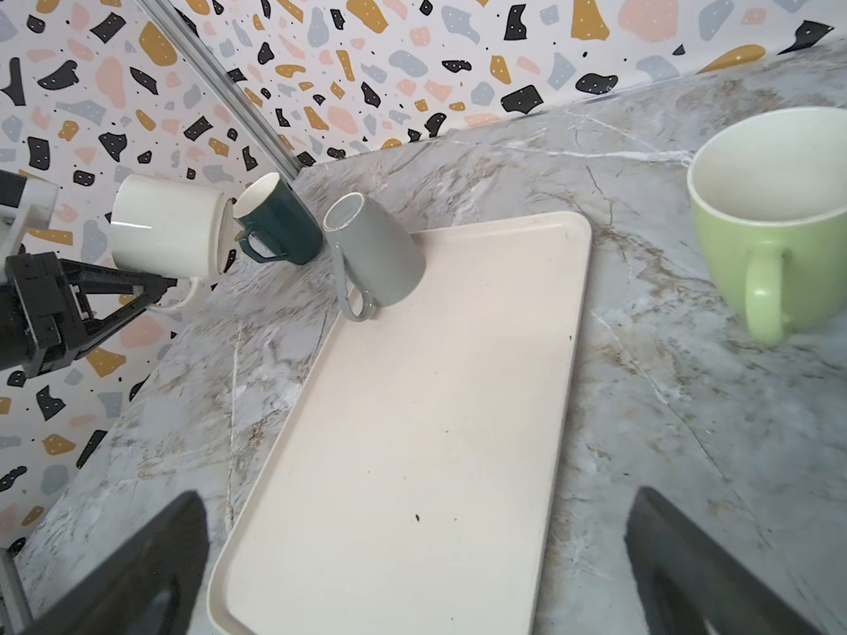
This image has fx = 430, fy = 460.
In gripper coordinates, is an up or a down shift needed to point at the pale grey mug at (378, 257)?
For pointing at the pale grey mug at (378, 257), the required vertical shift in the gripper frame is down.
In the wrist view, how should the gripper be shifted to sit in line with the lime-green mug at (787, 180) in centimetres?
Translate 21.5 centimeters to the right and 1.8 centimeters up.
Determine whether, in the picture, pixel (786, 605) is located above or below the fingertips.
Pixel (786, 605) appears below the fingertips in the picture.
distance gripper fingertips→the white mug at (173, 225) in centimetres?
35.3 centimeters from the fingertips.
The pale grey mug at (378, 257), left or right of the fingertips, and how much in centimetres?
From here, 4.4 centimeters to the left.
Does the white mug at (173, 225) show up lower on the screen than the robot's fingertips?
No.
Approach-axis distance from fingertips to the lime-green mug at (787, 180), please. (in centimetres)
Close to 18.6 centimeters.
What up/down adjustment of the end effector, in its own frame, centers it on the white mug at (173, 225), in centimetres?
For the arm to point straight at the white mug at (173, 225), its up/down shift in the gripper's frame is 4.6 centimeters down.
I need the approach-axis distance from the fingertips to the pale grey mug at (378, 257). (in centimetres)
Still 33.0 centimeters.
